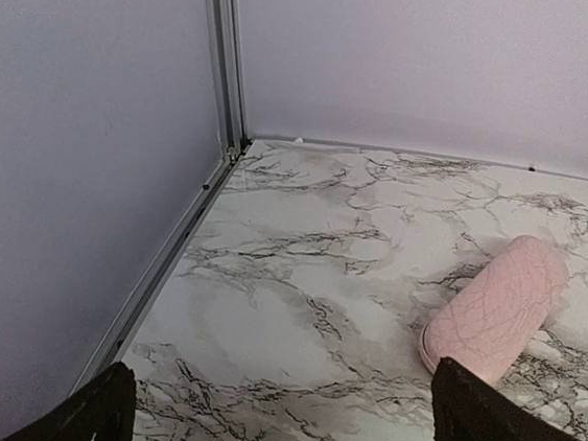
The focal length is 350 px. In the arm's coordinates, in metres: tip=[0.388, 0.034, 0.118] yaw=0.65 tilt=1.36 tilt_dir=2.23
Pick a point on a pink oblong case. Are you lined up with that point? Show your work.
Pink oblong case: at (489, 322)
Where the gripper would land if lowered vertically: below the image
Error right in the image ≈ 0.127 m
Error up in the image ≈ 0.060 m
Image right, in the arm's axes = (cos(yaw), sin(yaw)) = (cos(0.65), sin(0.65)) = (0.796, 0.605)
Image up, in the arm's axes = (-sin(yaw), cos(yaw)) = (-0.605, 0.796)
Move = error right × image right + error up × image up = 0.127 × (0.796, 0.605) + 0.060 × (-0.605, 0.796) = (0.065, 0.125) m
Target = tip + move = (0.388, 0.034) + (0.065, 0.125) = (0.453, 0.159) m
Distance to move = √(0.065² + 0.125²) = 0.141 m
Lined up (within 0.02 m)? 0.141 ≥ 0.02, so no
